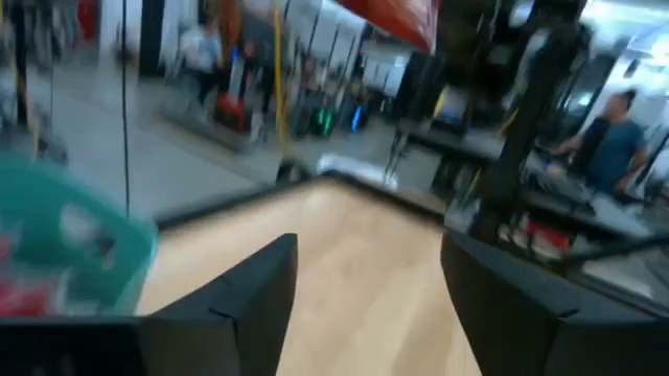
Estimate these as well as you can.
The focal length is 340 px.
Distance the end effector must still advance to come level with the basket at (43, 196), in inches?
5.0 in

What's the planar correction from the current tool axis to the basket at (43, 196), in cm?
left: 22.1 cm / down: 3.0 cm

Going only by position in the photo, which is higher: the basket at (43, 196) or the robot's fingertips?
the basket at (43, 196)

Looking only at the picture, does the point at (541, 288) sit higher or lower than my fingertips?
lower

